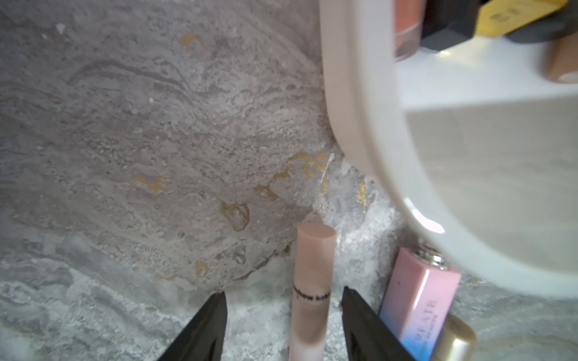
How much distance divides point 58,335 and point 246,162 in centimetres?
13.4

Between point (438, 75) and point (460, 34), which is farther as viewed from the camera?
point (438, 75)

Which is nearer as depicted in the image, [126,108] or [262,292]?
[126,108]

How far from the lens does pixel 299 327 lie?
0.098 metres

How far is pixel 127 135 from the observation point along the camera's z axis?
3.57 inches

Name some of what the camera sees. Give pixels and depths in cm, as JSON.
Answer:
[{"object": "beige lipstick", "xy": [312, 281], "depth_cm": 9.0}]

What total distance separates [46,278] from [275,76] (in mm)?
146

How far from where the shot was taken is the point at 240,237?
0.103 m

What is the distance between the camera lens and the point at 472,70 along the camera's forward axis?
3.62 inches

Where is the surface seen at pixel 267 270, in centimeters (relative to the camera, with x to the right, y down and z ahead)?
(-0.9, 4.2, 10.7)

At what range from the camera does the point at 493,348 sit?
0.126 meters

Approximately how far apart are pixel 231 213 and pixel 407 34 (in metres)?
0.096

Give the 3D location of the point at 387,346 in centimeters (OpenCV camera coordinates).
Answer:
(3.1, 4.6, 6.1)

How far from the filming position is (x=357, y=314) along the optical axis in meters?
0.076

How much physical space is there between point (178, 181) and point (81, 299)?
0.080m

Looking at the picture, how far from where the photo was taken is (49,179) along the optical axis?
3.63 inches

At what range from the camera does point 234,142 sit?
94 millimetres
